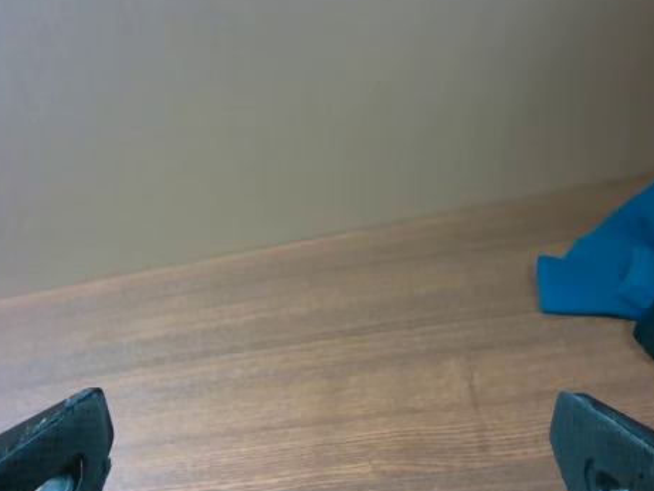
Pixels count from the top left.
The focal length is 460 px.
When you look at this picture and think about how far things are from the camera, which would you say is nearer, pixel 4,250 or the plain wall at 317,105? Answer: the plain wall at 317,105
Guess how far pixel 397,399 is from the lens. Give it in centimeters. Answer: 34.5 cm
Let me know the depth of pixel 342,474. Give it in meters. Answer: 0.298 m
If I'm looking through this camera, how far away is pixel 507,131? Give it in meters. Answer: 0.561 m
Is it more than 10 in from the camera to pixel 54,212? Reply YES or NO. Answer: YES
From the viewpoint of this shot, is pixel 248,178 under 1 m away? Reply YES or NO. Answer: YES
